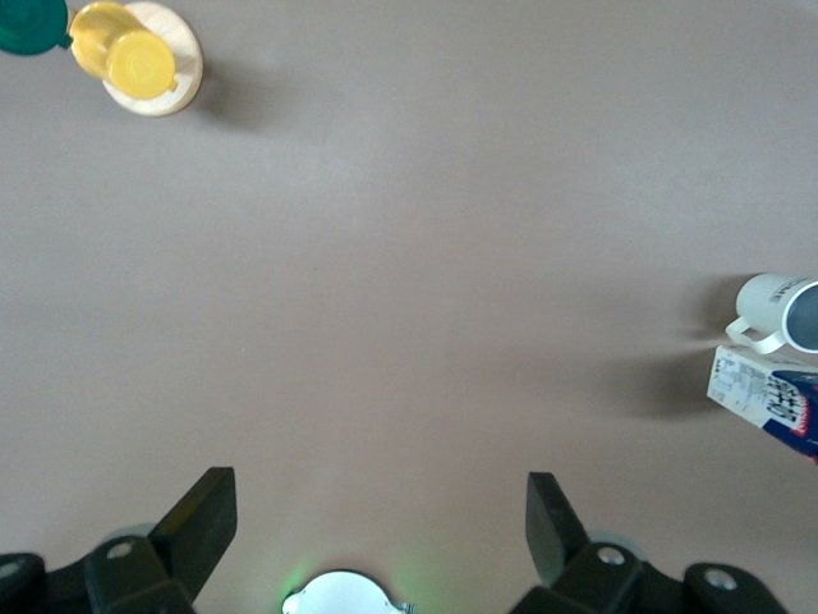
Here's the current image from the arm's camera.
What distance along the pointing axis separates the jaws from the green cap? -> 23.4 cm
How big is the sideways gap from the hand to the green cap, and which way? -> 27.9 cm left
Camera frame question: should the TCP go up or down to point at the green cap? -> Up
